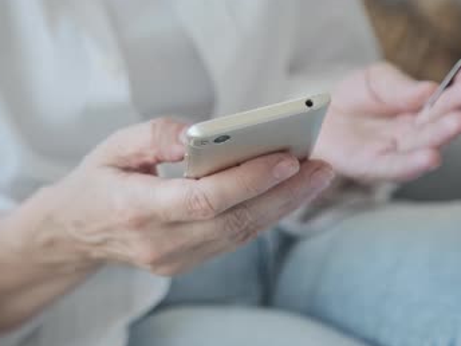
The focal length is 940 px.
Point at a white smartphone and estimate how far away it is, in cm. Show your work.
Position in the image: (255, 134)
Edges: (186, 156), (324, 113)
Apparent size = √((324 − 186)² + (156 − 113)²) = 145 px
Actual size ≈ 6.2 cm
Depth = focal length × actual size / apparent size = 940 × 6.2 / 145 = 40.2 cm
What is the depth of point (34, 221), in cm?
52.1
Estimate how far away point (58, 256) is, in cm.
53.8
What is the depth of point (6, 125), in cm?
57.1
